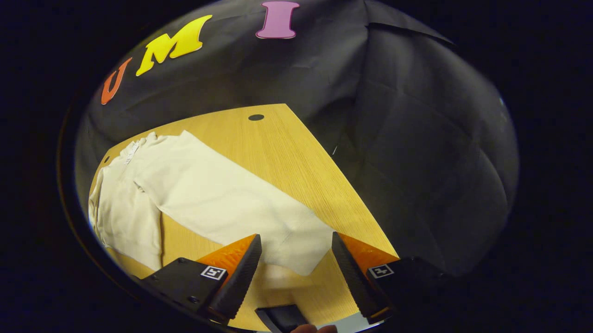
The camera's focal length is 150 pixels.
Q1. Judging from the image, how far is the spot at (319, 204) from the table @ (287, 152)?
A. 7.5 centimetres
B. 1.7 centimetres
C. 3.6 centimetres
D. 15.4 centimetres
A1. D

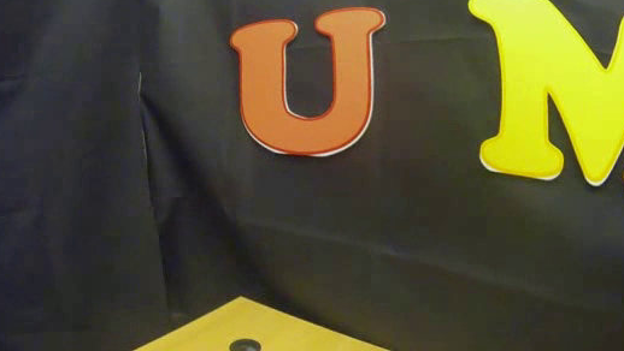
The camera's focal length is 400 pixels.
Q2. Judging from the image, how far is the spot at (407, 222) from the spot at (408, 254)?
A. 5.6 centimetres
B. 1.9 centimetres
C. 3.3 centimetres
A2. A

